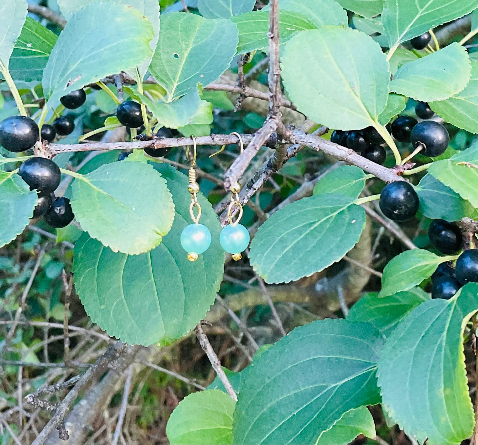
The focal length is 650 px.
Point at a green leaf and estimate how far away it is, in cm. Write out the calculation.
Position in the image: (156, 274)
Endpoints: (100, 326), (215, 216)
Span in the image = sqrt((215 - 100)**2 + (326 - 216)**2) = 159 px
True span ~ 4.4 cm
Depth = focal length * true span / span in the image = 650 * 4.4 / 159 = 18.0 cm
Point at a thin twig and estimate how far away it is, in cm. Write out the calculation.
Position in the image: (214, 361)
Endpoints: (196, 325), (236, 401)
Span in the image = sqrt((236 - 196)**2 + (401 - 325)**2) = 86 px
True span ~ 2.9 cm
Depth = focal length * true span / span in the image = 650 * 2.9 / 86 = 21.9 cm
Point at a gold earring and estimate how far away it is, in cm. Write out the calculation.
Position in the image: (195, 229)
Endpoints: (192, 136), (195, 260)
Span in the image = sqrt((195 - 192)**2 + (260 - 136)**2) = 124 px
True span ~ 3.1 cm
Depth = focal length * true span / span in the image = 650 * 3.1 / 124 = 16.2 cm
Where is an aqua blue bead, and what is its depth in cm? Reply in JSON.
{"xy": [195, 238], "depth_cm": 16.2}
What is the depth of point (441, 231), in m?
0.191
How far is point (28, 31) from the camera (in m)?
0.203
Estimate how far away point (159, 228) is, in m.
0.157
